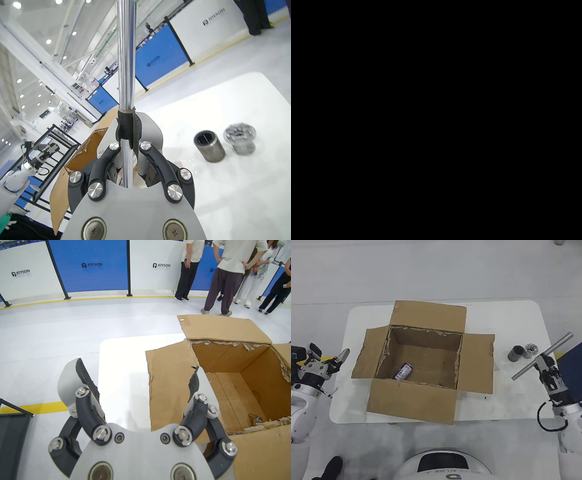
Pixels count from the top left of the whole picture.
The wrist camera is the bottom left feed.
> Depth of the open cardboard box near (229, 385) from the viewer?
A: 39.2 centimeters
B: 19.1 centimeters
A: 39.2 centimeters
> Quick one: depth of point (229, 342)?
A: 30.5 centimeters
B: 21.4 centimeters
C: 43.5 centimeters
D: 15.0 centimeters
A: 30.5 centimeters
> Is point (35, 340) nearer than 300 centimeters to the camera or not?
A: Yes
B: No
A: Yes
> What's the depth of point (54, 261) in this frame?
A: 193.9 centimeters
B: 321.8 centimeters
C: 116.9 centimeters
A: 193.9 centimeters
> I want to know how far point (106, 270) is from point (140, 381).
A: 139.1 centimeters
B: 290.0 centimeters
B: 290.0 centimeters
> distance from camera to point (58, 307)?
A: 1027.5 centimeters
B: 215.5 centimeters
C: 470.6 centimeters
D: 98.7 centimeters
B: 215.5 centimeters
